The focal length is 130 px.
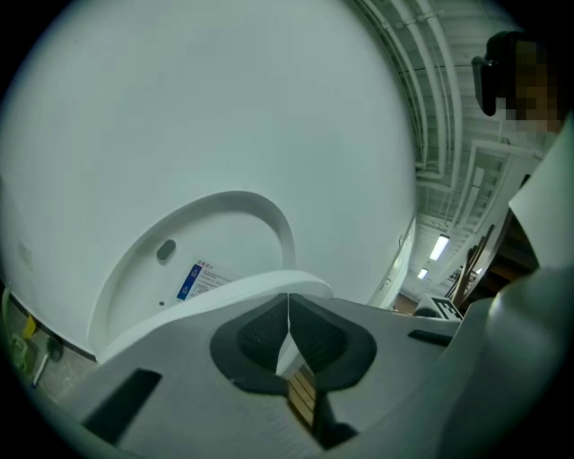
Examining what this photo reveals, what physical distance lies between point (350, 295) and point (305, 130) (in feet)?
3.360

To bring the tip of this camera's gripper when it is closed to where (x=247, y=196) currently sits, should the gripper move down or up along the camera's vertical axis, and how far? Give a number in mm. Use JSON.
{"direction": "up", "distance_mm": 116}

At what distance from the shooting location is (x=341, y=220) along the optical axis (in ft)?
1.710

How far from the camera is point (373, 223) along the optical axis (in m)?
0.731

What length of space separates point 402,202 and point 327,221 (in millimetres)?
1142

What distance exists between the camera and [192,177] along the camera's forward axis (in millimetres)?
203

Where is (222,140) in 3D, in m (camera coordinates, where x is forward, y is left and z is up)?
(0.220, 0.123, 0.167)

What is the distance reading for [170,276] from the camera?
0.643ft

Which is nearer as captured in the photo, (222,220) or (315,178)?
(222,220)

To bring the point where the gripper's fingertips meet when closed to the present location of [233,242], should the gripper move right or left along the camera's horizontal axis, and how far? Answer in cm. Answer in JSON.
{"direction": "left", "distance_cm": 12.2}

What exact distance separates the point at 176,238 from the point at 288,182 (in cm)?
27.5

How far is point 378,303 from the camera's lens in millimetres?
1902

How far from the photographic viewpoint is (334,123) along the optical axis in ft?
1.217

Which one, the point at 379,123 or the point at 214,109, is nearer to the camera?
the point at 214,109

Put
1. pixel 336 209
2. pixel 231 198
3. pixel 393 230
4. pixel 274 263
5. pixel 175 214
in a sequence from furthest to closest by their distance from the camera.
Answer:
1. pixel 393 230
2. pixel 336 209
3. pixel 274 263
4. pixel 231 198
5. pixel 175 214

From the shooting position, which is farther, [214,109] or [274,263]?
[274,263]

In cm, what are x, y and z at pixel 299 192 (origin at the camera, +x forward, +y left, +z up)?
(36.4, -3.3, 9.6)

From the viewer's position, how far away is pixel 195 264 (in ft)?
0.743

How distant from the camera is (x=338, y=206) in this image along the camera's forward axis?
0.488 metres

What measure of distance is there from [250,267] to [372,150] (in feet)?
2.372

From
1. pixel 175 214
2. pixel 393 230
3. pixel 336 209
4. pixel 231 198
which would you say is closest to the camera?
pixel 175 214

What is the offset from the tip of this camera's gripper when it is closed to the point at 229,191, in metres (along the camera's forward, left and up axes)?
(0.124, 0.115, 0.119)

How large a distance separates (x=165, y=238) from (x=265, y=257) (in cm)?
22.1

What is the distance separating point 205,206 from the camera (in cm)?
22.2

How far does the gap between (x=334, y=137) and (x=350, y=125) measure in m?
0.121

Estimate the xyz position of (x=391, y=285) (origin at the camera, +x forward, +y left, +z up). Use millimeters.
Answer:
(2064, -1957, -1099)

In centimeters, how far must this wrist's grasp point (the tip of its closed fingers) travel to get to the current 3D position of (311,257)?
37.2
